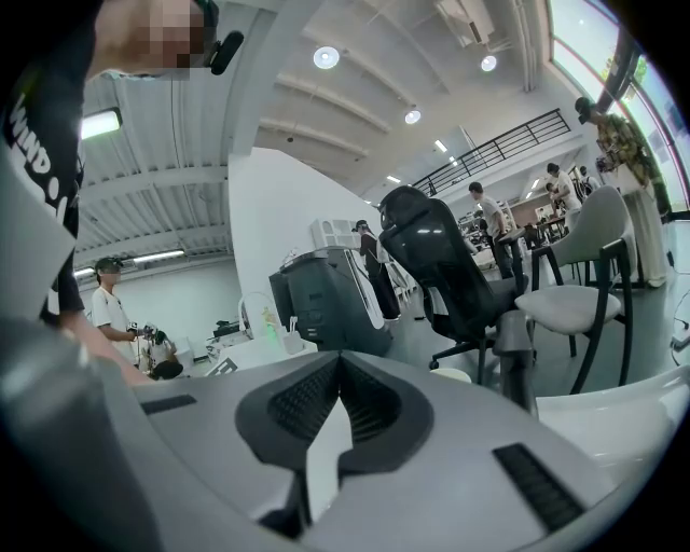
**Question:** Give me the range from the camera to the spot at [251, 270].
**Answer:** Around 130.5 cm

**Question:** Quick one: the spot at [344, 129] or the spot at [441, 355], which is farther out from the camera?
**Answer:** The spot at [344, 129]

**Question:** what depth is the spot at [483, 330] at
**Answer:** Around 58.5 cm

**Question:** What's the camera's distance to the spot at [331, 283]?
**Answer:** Around 116.8 cm

